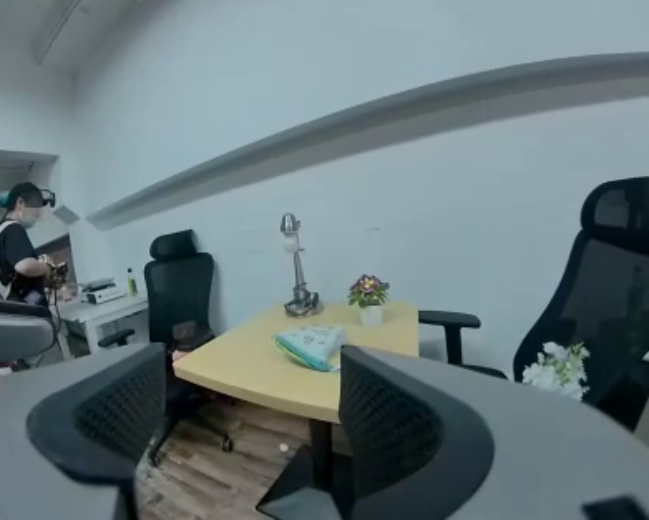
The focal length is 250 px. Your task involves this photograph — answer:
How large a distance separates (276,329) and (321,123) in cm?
87.4

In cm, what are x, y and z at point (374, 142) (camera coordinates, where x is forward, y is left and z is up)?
(107.0, -24.3, 51.2)

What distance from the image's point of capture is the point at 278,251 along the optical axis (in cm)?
129.6

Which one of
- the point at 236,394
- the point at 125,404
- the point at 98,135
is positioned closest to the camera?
the point at 125,404

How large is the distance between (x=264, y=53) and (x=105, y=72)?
174.8cm

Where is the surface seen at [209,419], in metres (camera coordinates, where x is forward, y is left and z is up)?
(1.276, 0.607, -0.976)

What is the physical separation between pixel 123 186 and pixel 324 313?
1.643m

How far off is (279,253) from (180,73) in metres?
1.258

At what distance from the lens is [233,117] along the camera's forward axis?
3.438ft

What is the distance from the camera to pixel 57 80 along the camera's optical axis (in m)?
1.163

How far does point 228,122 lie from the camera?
3.478 ft

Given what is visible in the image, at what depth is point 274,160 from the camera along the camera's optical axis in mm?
1201

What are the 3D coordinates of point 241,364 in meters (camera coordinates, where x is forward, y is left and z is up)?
(0.619, 0.203, -0.282)

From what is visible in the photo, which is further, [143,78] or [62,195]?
[62,195]

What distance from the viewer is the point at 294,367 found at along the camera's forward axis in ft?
1.971

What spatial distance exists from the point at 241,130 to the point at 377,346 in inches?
41.90

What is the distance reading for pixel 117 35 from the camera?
1.135 metres

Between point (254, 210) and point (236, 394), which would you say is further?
point (254, 210)

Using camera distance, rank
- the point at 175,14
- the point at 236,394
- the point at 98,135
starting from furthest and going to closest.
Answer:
the point at 98,135 > the point at 175,14 > the point at 236,394

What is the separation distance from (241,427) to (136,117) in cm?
213.3

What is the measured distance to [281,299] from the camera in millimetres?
1342

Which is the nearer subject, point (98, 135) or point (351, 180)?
point (351, 180)

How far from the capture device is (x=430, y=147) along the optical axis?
1019 mm
